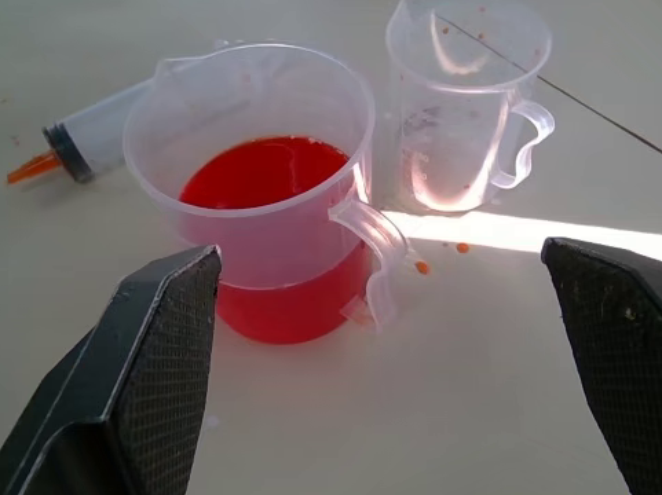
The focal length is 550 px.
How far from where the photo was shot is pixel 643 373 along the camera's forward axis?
0.232ft

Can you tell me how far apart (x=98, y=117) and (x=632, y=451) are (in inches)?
12.62

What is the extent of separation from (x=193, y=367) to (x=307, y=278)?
0.14 metres

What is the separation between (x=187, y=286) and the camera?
0.272 ft

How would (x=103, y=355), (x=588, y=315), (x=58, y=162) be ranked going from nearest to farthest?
(x=103, y=355)
(x=588, y=315)
(x=58, y=162)

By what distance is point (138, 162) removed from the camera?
0.21m

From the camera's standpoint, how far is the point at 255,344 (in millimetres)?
270

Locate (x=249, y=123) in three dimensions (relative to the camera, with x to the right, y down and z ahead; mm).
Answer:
(-38, -59, 253)

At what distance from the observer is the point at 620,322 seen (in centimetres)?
7.6

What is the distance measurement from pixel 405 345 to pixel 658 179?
19.3cm

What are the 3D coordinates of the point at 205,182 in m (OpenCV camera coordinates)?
(-0.057, -0.030, 0.245)

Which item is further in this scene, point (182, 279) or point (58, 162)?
point (58, 162)

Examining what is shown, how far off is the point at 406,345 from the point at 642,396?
19.5 centimetres

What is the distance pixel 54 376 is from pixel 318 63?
192mm

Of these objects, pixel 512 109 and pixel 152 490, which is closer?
pixel 152 490

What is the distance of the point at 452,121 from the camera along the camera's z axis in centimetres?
25.5

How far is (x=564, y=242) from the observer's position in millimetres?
98

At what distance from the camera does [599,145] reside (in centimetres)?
33.9

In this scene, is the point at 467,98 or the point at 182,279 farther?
the point at 467,98

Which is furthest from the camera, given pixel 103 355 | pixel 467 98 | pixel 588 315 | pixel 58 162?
pixel 58 162

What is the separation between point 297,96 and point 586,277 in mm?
181

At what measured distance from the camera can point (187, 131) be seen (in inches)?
9.52

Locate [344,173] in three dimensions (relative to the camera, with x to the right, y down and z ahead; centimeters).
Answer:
(0.5, -2.7, 19.6)
